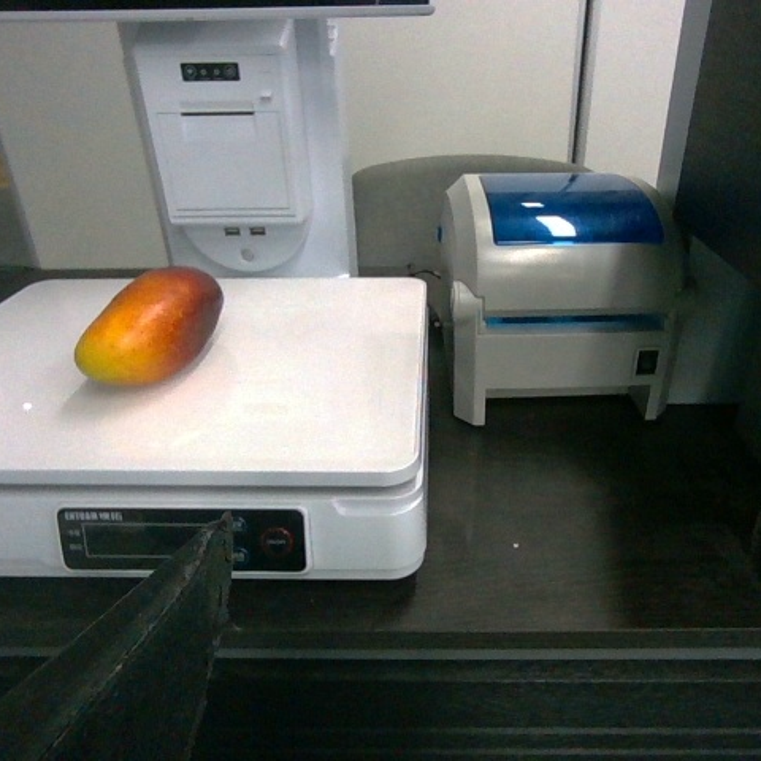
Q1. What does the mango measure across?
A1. 5.9 centimeters.

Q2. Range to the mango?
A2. 38.0 centimeters.

